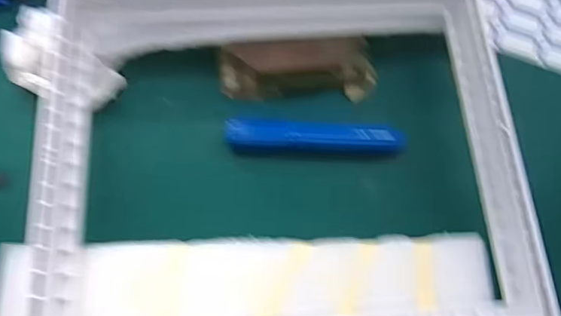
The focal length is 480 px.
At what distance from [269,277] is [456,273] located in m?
0.129

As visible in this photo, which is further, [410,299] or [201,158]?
[201,158]

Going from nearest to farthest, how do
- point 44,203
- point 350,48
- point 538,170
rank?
point 44,203 → point 350,48 → point 538,170

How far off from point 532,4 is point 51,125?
42.9cm

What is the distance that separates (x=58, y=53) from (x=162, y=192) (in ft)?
0.420

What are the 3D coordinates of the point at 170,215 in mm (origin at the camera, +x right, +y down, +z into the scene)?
(-89, 46, 390)

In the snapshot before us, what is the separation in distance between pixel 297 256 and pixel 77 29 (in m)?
0.231

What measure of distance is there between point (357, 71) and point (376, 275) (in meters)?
0.175

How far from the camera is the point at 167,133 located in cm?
40.2

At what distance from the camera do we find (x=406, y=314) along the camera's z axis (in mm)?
314

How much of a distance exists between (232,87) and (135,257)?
0.520 ft

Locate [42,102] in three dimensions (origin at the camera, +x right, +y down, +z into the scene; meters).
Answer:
(-0.158, -0.037, 0.322)

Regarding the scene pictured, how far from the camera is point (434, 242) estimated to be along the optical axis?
33.4 centimetres

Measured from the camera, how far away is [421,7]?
38.5 cm

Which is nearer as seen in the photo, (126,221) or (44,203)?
(44,203)

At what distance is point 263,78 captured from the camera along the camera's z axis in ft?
1.300

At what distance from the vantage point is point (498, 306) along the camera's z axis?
1.048 feet

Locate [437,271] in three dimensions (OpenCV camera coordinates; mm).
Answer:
(108, 78, 327)

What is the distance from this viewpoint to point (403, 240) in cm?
33.3

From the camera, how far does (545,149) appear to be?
0.740m

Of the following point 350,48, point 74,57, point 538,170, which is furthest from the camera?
point 538,170

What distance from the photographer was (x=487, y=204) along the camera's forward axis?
0.341 m
